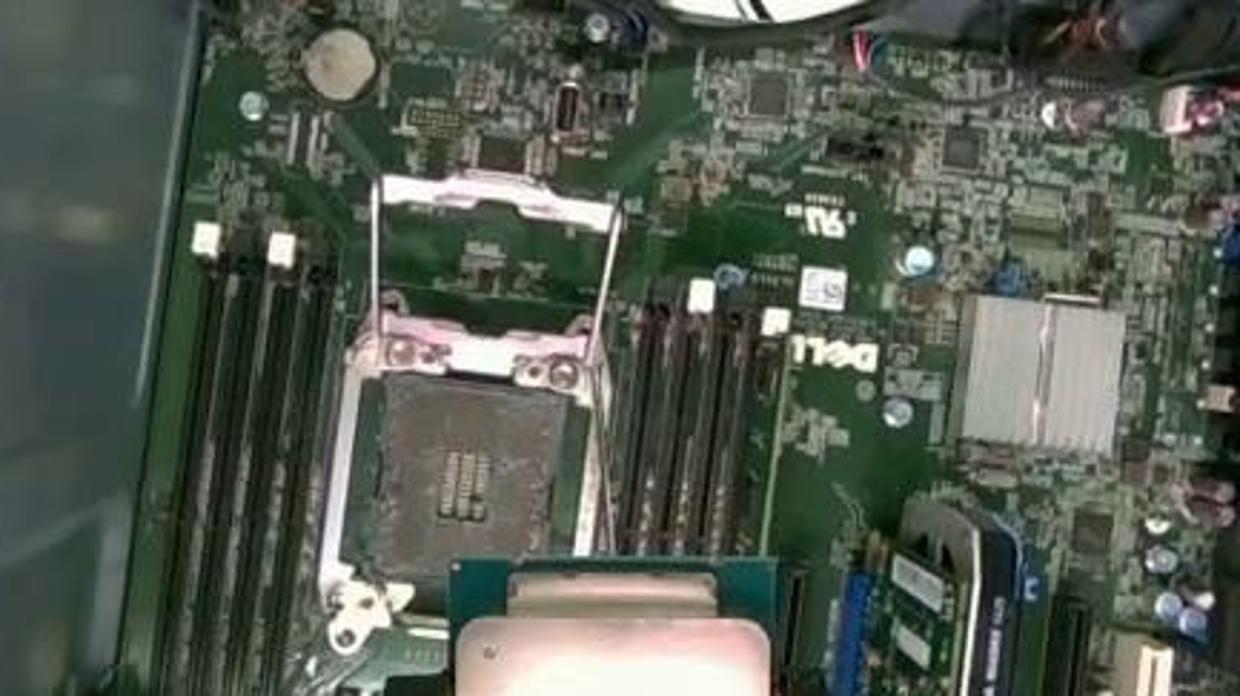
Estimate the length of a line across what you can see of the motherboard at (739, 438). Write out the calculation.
Actual size ≈ 30.5 cm
Edge pixels: (157, 376), (1222, 491)
Size in the image = √((1222 − 157)² + (491 − 376)²) = 1071 px
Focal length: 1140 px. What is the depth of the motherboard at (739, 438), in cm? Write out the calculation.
Depth = focal length × actual size / size in the image = 1140 × 30.5 / 1071 = 32.5 cm
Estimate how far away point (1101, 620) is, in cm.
32.7
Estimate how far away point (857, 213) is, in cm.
32.9
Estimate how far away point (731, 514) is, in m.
0.322
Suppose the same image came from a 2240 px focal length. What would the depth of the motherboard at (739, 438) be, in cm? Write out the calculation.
Depth = focal length × actual size / size in the image = 2240 × 30.5 / 1071 = 63.8 cm
